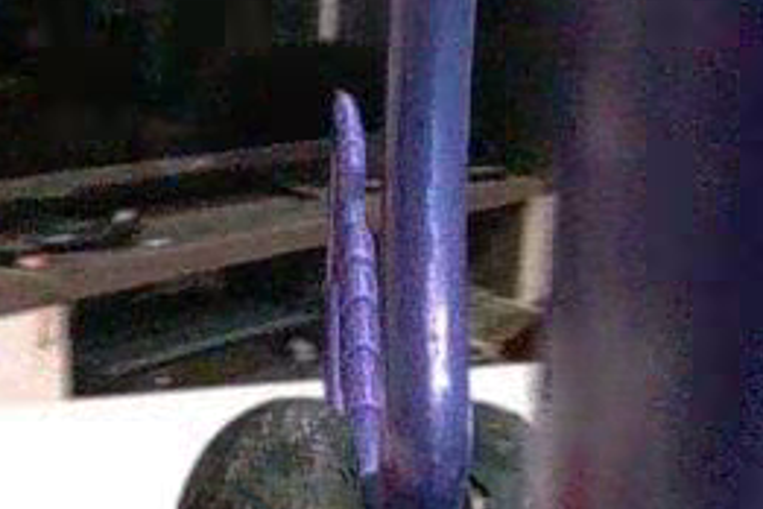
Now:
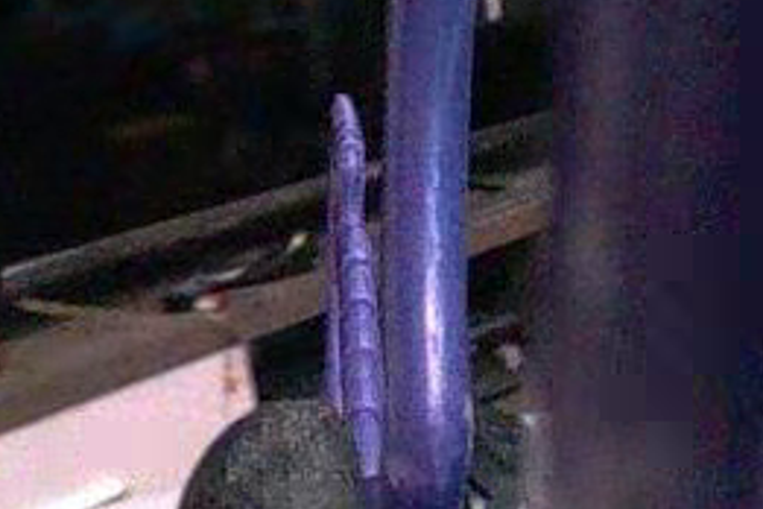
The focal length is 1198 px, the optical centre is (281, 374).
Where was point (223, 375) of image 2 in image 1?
[39, 331]
